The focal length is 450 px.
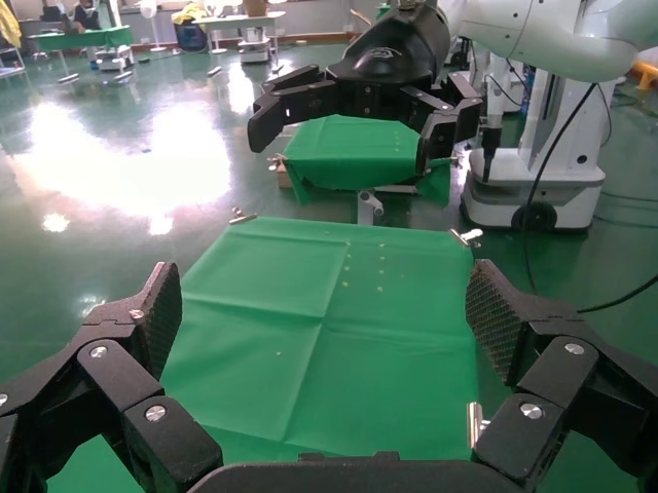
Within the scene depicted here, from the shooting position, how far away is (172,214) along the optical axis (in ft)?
7.759

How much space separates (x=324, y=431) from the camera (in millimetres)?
618

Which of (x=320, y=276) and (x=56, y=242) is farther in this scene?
(x=56, y=242)

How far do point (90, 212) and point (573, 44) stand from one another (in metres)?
2.426

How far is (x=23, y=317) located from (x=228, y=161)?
1.644m

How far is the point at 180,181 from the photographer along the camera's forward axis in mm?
2701

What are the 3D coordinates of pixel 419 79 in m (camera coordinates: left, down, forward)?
(-0.060, -0.111, 0.303)

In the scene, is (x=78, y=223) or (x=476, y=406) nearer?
(x=476, y=406)

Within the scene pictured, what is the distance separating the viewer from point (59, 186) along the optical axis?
2.596m

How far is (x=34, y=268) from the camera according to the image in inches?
75.70

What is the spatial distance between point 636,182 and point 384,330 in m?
2.257

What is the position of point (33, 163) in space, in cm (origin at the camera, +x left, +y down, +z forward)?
(198.1, -55.6, 283.9)

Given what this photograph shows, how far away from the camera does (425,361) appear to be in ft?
2.386

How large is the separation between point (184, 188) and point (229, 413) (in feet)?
7.197

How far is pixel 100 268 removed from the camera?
1.941 m

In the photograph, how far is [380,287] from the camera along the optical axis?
2.885ft

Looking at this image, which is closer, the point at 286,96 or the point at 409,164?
the point at 286,96

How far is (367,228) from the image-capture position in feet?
3.468

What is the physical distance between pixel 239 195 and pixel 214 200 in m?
0.146

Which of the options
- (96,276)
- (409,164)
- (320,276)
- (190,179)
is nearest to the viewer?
(320,276)

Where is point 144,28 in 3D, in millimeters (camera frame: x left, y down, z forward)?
(2358, -2792, 5540)

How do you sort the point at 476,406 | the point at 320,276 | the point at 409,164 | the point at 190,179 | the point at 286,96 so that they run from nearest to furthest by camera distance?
the point at 286,96, the point at 476,406, the point at 320,276, the point at 409,164, the point at 190,179

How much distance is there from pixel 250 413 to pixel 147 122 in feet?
11.334
